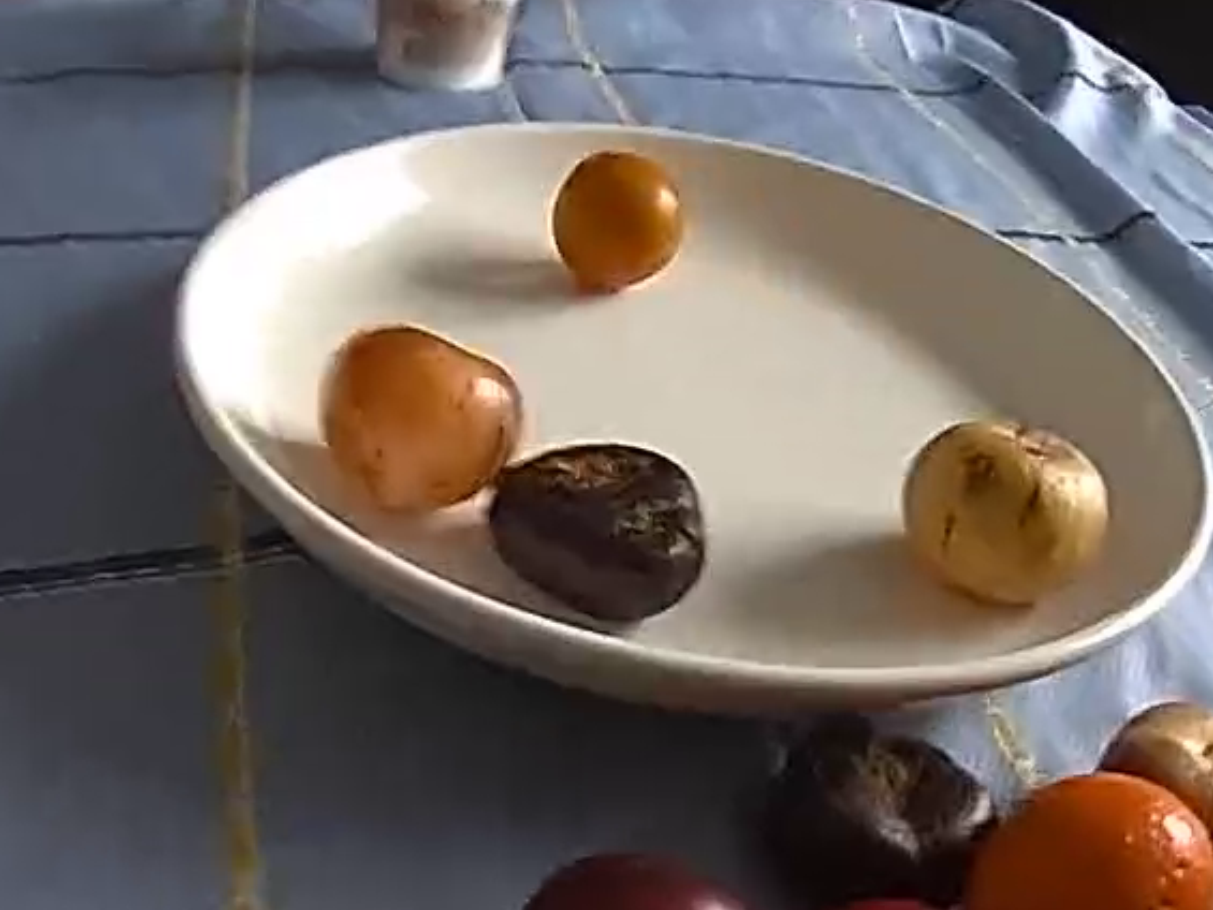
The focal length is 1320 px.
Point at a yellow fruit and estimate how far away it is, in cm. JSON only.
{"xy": [1005, 514], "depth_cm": 27.2}
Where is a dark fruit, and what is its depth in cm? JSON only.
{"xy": [597, 529], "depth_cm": 25.3}
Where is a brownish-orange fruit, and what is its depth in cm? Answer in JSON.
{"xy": [415, 417], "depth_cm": 25.3}
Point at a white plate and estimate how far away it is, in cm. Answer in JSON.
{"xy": [819, 368], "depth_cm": 37.2}
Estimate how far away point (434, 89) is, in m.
0.500
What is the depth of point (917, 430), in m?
0.358
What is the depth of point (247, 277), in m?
0.298
